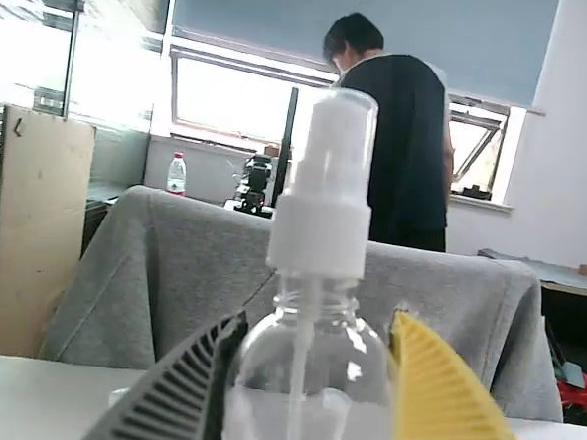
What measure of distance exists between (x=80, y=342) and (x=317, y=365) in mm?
384

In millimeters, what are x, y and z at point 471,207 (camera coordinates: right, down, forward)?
(967, -70, 2466)

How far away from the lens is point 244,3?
2129 mm

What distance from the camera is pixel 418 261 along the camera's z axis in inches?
19.07

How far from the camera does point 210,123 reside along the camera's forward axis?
2.36 meters

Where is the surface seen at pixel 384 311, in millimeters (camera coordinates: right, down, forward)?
(98, 98, 485)

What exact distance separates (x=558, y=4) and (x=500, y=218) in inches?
43.21

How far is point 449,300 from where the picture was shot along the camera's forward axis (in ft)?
1.61

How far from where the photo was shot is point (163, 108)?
2.30 m

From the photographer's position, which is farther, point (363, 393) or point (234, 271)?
point (234, 271)

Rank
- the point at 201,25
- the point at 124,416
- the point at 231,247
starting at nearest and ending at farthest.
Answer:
the point at 124,416, the point at 231,247, the point at 201,25

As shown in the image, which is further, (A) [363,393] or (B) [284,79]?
(B) [284,79]

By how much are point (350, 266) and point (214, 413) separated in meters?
0.05

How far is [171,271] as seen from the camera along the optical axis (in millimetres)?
447

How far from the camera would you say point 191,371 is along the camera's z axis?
11.8 centimetres

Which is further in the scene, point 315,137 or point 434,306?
point 434,306

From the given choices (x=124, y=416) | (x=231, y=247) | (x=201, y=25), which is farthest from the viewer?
(x=201, y=25)

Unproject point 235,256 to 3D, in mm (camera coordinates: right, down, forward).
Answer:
(-57, 37, 445)

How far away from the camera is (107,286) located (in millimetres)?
441

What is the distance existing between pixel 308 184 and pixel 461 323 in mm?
436

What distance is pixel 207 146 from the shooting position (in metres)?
2.31

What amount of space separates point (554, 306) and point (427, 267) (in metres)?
1.74

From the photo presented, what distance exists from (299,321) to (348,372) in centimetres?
1.8
